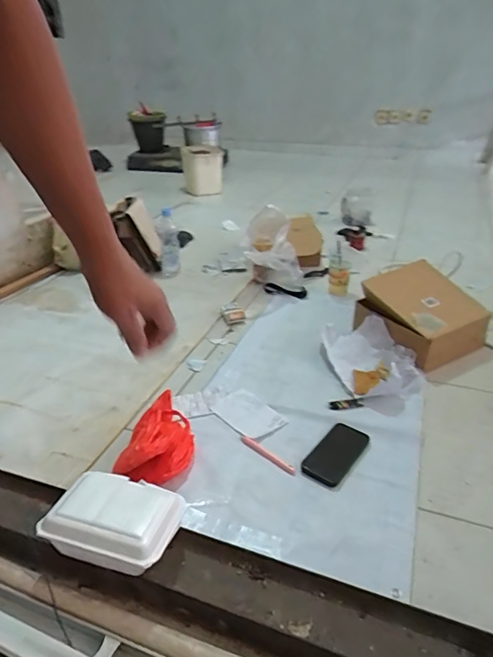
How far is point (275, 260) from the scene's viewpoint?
1437mm

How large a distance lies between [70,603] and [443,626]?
497mm

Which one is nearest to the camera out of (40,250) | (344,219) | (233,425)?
(233,425)

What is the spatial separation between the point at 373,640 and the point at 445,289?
88.1 cm

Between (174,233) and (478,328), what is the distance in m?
1.099

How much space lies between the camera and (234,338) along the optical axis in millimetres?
1314

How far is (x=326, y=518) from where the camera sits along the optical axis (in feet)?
2.581

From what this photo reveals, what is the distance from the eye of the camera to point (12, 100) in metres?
0.371

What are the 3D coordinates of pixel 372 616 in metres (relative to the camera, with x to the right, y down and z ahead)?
(0.169, 0.385, 0.618)

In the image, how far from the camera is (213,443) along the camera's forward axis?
0.949 m

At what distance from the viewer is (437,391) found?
108.5 cm

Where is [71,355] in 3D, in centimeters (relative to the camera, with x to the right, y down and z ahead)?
(-47.6, 7.4, 125.2)

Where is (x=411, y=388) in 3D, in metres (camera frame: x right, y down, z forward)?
(0.381, 0.138, 1.063)

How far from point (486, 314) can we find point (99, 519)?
3.356ft

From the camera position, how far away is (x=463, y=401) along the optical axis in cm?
105.8

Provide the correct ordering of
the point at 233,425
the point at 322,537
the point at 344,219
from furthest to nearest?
the point at 344,219 → the point at 233,425 → the point at 322,537

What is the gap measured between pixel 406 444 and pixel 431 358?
291 mm

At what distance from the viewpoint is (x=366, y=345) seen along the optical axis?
117.8cm

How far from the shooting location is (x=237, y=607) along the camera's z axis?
2.065 feet

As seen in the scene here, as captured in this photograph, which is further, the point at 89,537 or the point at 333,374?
the point at 333,374

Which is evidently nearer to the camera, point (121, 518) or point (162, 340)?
point (162, 340)

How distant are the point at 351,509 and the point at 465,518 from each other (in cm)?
19.2

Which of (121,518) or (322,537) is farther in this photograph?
(322,537)
